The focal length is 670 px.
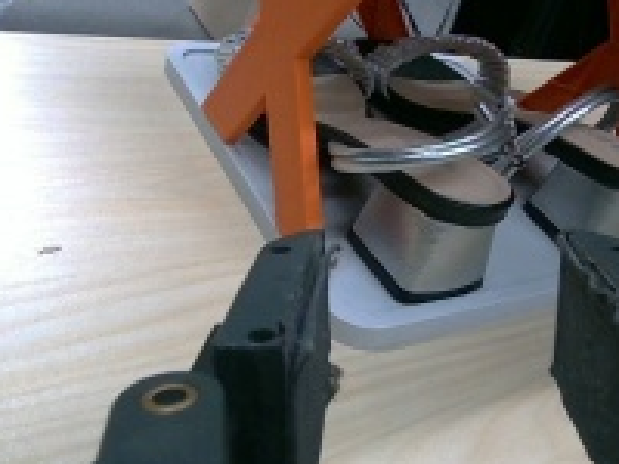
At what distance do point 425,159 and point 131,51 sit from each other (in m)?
0.27

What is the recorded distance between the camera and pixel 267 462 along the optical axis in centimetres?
7.7

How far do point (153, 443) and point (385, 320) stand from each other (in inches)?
8.41

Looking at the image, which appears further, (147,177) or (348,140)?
(147,177)

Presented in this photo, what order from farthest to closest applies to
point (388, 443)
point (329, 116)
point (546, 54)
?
point (546, 54) → point (329, 116) → point (388, 443)

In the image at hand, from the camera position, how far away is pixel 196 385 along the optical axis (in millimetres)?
72

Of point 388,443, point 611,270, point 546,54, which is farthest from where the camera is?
point 546,54

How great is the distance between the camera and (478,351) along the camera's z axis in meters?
0.28

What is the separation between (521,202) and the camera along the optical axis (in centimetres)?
36.4

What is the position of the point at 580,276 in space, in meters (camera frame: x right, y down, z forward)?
(0.038, 0.006, 0.090)

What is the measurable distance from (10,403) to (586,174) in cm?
26.2

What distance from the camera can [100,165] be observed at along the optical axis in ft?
1.09

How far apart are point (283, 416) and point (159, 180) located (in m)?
0.27

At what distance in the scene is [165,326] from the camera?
26.1 cm

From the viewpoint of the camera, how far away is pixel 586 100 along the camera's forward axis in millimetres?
317

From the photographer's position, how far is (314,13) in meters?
0.26

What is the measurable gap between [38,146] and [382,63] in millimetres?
203

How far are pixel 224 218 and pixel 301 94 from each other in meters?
0.08

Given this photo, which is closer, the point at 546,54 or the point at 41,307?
the point at 41,307

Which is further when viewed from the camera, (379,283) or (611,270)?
(379,283)

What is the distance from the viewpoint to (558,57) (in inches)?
56.07

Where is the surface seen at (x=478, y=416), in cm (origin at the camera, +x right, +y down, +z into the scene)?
(6.6, 7.2, 25.4)

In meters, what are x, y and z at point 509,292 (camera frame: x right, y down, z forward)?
(0.092, 0.028, 0.301)
